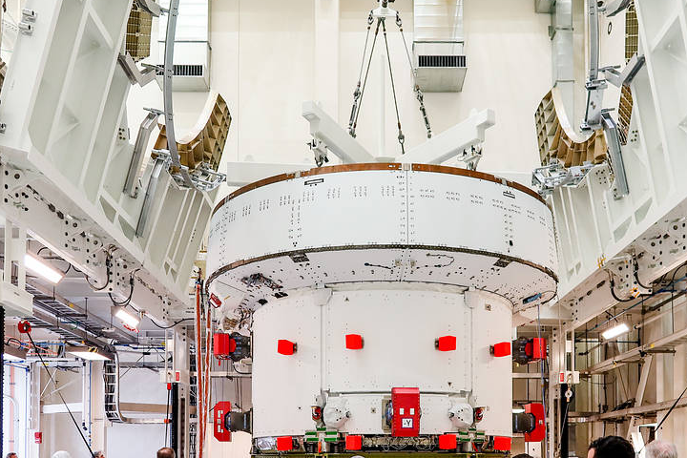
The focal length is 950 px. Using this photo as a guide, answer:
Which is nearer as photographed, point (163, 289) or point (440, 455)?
point (440, 455)

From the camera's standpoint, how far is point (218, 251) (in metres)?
10.5

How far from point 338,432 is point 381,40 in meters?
10.5

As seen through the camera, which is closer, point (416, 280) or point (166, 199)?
point (416, 280)

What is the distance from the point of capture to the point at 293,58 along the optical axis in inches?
739

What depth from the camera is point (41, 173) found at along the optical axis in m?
8.78

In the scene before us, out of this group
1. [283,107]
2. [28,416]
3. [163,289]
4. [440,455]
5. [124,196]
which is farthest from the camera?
[28,416]

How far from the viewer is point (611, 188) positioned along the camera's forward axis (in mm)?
12030

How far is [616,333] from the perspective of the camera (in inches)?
663

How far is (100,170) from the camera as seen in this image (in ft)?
35.1

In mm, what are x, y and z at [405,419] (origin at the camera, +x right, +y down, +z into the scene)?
(629, 1917, 9515)

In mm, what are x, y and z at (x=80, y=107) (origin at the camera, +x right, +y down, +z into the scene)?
(-2750, -1273, 10128)

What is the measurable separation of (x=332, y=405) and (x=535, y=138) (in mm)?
9954

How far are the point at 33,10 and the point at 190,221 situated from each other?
6.03 m

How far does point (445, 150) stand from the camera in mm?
11001

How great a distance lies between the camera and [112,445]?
2938 centimetres

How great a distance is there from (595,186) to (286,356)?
4.81m

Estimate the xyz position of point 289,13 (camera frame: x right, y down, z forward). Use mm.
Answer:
(-1062, -4263, 19004)

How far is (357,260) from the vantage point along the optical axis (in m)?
9.61

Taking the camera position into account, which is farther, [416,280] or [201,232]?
[201,232]

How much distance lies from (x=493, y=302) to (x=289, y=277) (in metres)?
2.38

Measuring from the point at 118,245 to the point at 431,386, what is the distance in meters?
4.25

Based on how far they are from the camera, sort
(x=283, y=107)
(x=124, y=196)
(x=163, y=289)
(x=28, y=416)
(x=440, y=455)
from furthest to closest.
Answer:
(x=28, y=416) → (x=283, y=107) → (x=163, y=289) → (x=124, y=196) → (x=440, y=455)
